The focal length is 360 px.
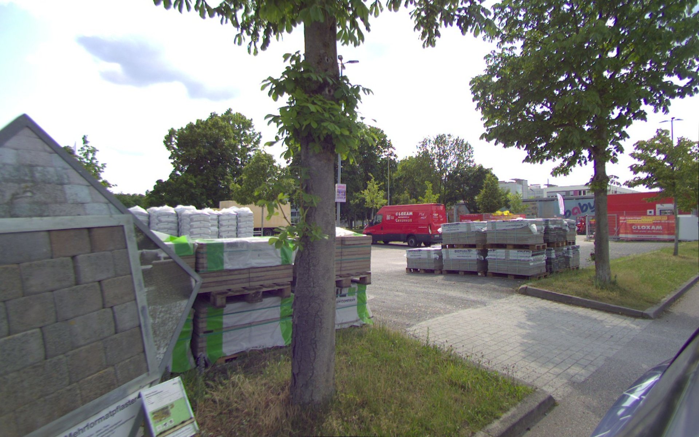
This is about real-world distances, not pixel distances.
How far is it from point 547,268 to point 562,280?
55.4 inches

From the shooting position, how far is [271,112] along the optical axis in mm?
2406

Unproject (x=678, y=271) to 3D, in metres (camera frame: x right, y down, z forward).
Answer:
(8.97, 1.47, 9.74)

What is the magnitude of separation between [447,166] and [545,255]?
6173 centimetres

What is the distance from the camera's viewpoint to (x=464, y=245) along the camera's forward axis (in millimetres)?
9664

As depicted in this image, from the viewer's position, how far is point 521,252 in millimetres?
8447

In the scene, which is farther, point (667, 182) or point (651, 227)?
point (651, 227)

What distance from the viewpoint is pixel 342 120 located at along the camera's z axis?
8.33 feet

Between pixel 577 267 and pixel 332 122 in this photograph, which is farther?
pixel 577 267

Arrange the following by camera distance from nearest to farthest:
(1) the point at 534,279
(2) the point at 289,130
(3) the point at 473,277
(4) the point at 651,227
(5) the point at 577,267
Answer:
(2) the point at 289,130
(1) the point at 534,279
(3) the point at 473,277
(5) the point at 577,267
(4) the point at 651,227

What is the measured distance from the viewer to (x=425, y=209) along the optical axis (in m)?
21.8

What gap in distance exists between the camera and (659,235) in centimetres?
2657

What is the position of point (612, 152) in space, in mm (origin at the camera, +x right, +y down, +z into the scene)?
(5504, -1231, 7433)

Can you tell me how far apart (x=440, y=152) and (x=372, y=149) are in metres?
15.3

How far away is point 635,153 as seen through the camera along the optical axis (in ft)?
49.4

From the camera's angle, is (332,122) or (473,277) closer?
(332,122)

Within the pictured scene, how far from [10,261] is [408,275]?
30.4ft

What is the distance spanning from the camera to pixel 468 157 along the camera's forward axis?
243 ft

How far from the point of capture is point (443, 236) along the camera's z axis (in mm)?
9862

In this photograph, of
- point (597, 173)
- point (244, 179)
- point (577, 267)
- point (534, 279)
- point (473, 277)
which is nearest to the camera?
point (597, 173)

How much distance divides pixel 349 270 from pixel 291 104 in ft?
31.6

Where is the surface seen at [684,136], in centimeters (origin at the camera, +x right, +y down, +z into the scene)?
(1254, -277, 1332)

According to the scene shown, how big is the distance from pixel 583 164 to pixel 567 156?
0.65 metres
